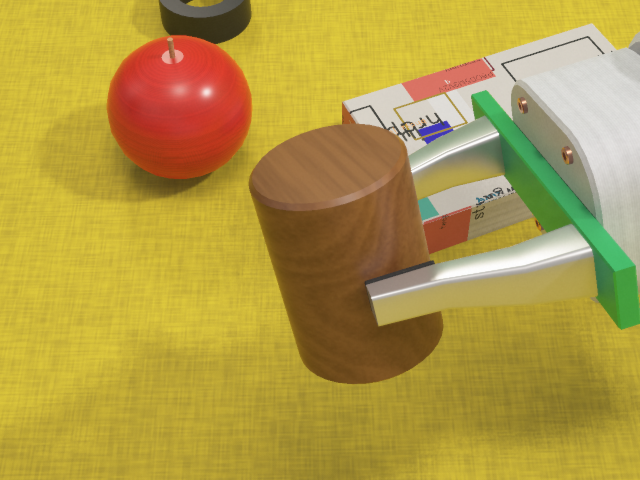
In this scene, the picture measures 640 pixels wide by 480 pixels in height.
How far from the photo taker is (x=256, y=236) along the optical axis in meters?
0.52

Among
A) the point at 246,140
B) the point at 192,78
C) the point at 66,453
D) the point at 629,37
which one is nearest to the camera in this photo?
the point at 66,453

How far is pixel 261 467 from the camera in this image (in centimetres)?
44.3

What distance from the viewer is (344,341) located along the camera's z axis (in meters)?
0.31

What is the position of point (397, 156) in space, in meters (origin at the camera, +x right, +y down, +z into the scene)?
(0.021, -0.022, 0.298)

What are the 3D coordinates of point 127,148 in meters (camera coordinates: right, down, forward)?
(-0.088, -0.042, 0.514)

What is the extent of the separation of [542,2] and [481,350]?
9.40 inches

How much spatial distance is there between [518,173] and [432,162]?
0.03m

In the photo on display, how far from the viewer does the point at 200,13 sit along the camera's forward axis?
1.944 feet

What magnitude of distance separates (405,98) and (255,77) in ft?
0.30

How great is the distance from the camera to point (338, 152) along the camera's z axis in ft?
1.01

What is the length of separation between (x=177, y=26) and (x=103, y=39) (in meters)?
0.04

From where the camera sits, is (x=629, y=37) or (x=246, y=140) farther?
(x=629, y=37)

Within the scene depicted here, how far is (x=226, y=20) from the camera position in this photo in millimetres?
597

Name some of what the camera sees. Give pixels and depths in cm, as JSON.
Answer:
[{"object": "cylinder", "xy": [341, 242], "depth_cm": 29.3}]

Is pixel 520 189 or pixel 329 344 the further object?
pixel 520 189

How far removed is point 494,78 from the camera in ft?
1.80

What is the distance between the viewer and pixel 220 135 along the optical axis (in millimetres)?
507
